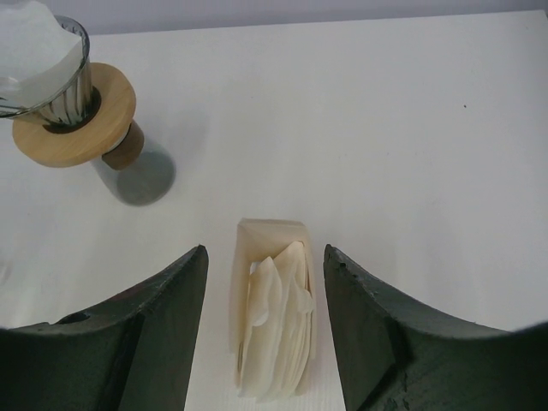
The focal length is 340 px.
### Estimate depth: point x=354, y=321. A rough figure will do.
Around 4 inches.

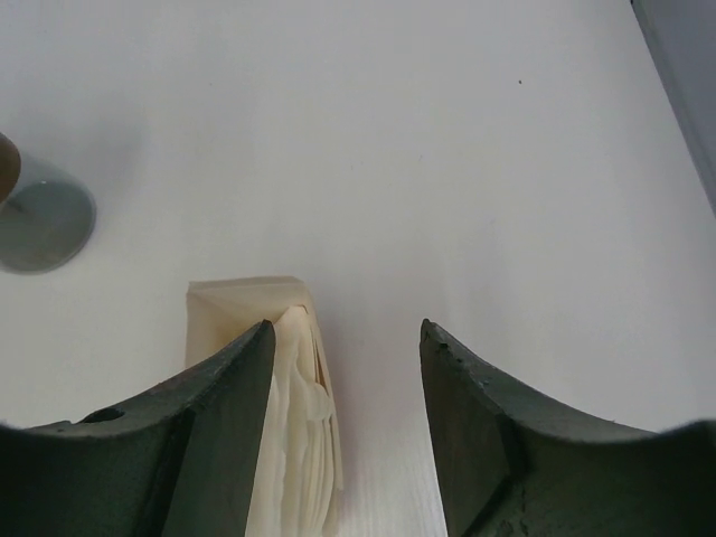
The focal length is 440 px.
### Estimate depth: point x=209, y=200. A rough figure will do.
Around 14 inches.

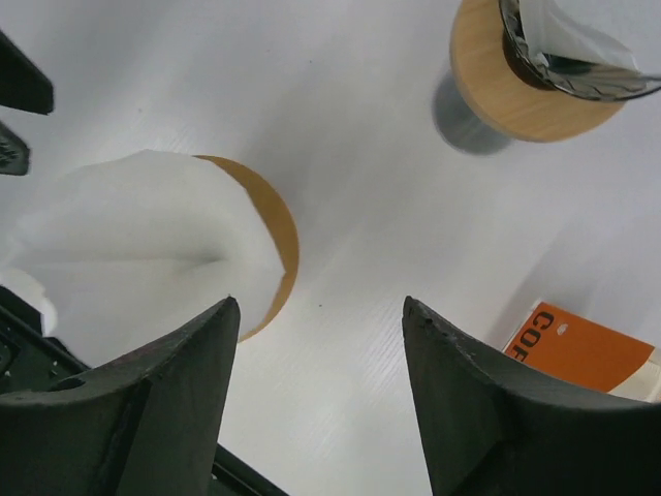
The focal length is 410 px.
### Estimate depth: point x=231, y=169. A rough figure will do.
Around 10 inches.

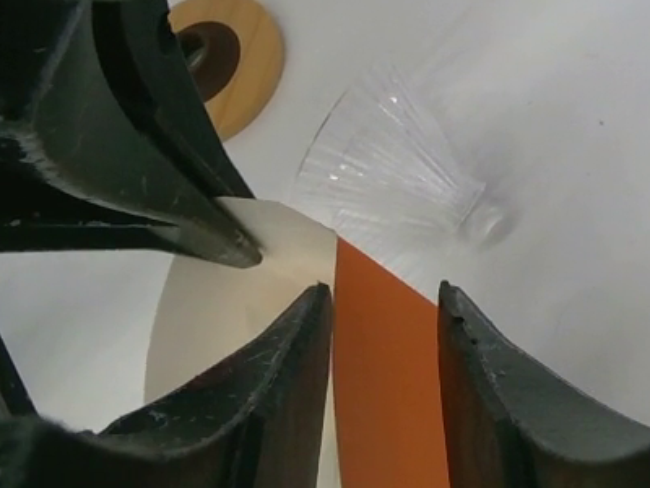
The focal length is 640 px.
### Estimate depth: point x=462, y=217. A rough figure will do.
Around 13 inches.

